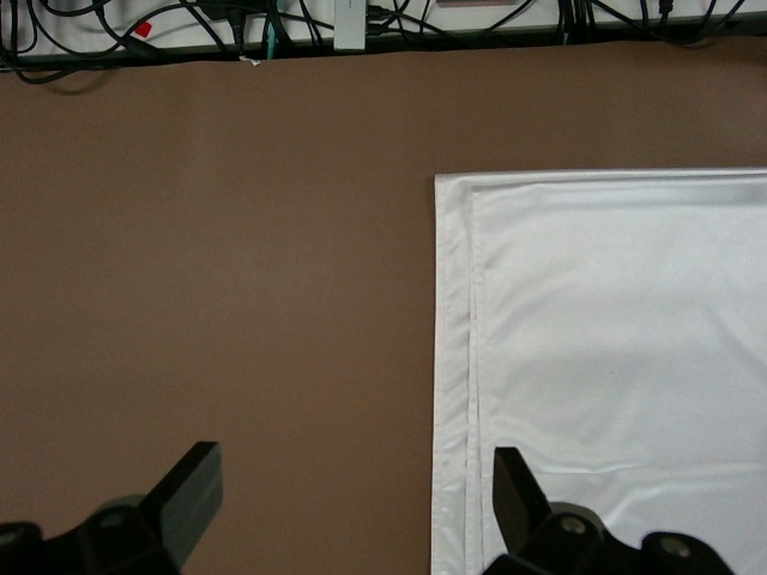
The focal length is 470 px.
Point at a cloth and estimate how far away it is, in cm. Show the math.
Location: (601, 336)
Edge pixels: (599, 171), (599, 514)
Apparent size = 514 - 171 = 343 px
Physical size ≈ 41.5 cm
Depth = focal length × physical size / apparent size = 470 × 41.5 / 343 = 56.9 cm
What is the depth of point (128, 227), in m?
0.584
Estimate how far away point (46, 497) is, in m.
0.589
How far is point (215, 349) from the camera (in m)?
0.581
